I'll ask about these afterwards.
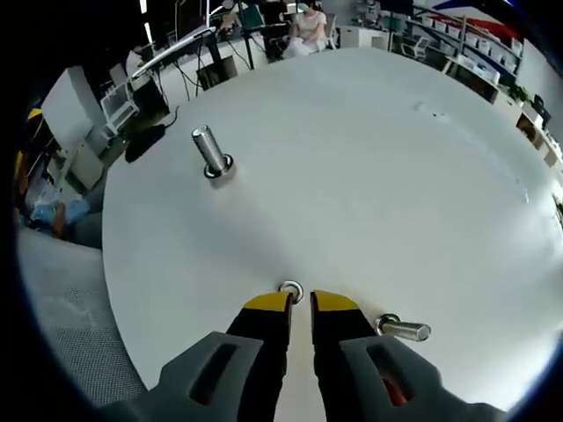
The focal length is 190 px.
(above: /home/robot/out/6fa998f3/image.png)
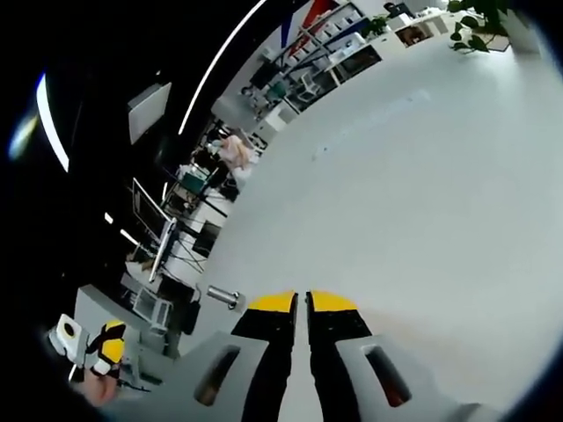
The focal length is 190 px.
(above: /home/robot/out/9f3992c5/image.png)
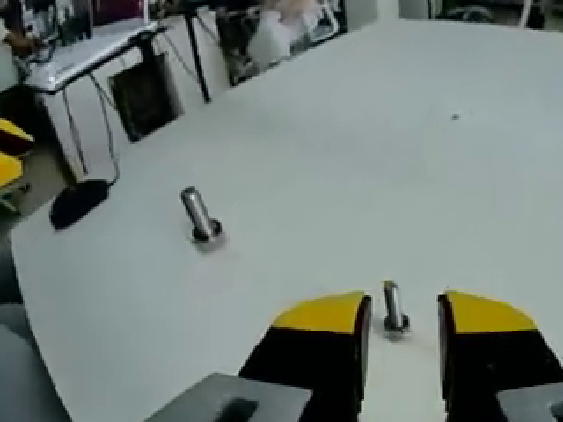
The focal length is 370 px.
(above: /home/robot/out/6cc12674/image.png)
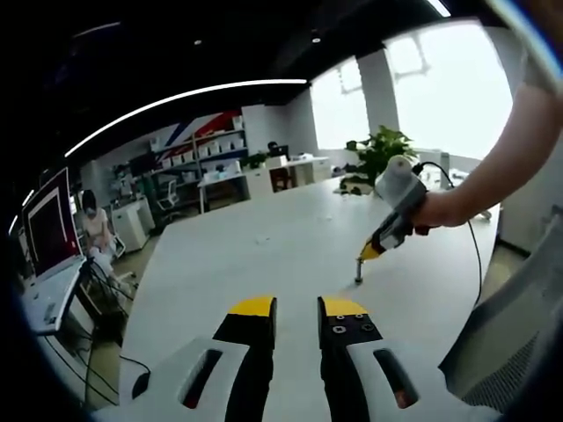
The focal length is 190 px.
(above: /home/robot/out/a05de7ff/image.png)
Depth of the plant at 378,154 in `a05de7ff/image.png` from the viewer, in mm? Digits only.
853

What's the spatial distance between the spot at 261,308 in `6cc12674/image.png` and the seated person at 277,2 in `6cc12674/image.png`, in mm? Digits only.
2300

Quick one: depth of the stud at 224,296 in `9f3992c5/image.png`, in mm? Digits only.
265

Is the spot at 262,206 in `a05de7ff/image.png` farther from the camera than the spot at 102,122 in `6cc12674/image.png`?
Nope

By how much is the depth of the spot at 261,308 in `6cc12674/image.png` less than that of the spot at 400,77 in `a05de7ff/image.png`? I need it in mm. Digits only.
1458

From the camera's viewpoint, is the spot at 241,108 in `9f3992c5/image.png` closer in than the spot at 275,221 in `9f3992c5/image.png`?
Nope

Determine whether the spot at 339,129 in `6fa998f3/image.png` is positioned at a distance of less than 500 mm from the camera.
Yep

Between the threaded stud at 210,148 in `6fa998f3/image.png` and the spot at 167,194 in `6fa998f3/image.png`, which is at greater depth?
spot at 167,194 in `6fa998f3/image.png`

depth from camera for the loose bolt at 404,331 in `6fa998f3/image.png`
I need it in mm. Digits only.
69

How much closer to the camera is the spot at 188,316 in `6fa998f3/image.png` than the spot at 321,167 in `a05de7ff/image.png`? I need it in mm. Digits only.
3247

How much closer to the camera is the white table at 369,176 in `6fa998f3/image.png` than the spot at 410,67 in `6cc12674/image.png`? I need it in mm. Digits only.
489

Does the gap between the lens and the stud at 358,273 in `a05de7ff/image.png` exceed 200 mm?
Yep

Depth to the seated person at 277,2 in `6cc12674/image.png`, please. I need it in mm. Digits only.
2138

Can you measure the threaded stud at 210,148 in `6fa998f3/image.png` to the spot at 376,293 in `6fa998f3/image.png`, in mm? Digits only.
190

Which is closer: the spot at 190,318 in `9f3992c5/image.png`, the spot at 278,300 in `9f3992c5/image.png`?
spot at 278,300 in `9f3992c5/image.png`

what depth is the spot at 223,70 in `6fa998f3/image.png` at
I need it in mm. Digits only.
556

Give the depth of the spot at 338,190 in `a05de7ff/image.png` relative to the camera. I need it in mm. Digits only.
1082

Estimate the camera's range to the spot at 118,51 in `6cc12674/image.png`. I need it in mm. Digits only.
639

